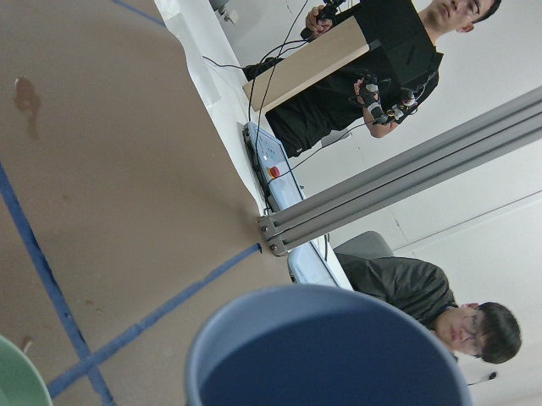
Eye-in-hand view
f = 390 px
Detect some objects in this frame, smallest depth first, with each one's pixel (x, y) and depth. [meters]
green bowl: [21, 384]; 0.197 m
aluminum extrusion beam: [516, 123]; 0.495 m
wooden board: [345, 41]; 1.148 m
gray chair: [368, 244]; 1.585 m
gray chair: [334, 136]; 1.797 m

